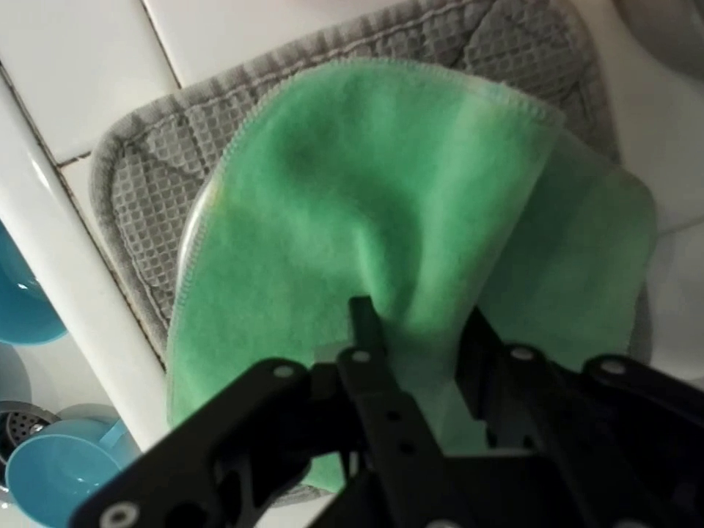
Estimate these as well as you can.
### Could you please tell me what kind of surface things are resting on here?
A white tiled counter

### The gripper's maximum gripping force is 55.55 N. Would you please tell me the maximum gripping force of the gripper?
The gripper's maximum gripping force is 55.55 N.

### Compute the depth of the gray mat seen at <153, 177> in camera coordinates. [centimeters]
19.1cm.

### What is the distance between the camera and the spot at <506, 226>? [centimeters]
15.0cm.

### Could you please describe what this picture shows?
A black gripper is over a green cloth lying on a gray textured mat on a white tiled counter, with blue cups in a sink area to the left.

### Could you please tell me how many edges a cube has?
Twelve edges

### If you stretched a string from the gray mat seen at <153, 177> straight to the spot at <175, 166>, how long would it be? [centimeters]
0.9cm.

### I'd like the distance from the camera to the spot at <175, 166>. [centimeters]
19.1cm.

